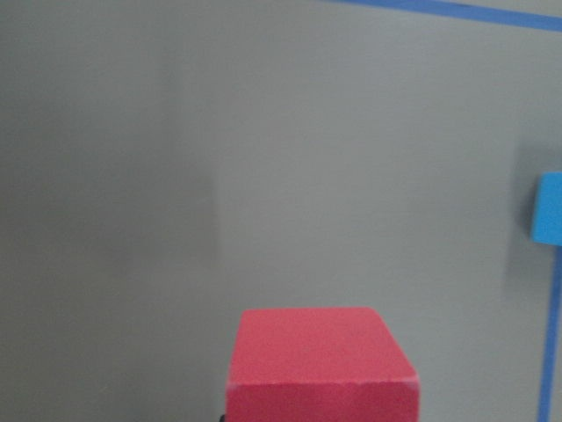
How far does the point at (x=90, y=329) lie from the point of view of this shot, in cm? Somewhere near 26 cm.
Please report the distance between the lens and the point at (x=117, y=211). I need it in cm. The point at (x=117, y=211) sits about 26 cm away.
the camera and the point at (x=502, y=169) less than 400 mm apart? Yes
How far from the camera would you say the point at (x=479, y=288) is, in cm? Roughly 29 cm from the viewpoint.
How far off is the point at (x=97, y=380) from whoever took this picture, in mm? Roughly 264 mm from the viewpoint.
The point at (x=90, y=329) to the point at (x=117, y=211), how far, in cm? roughly 8 cm
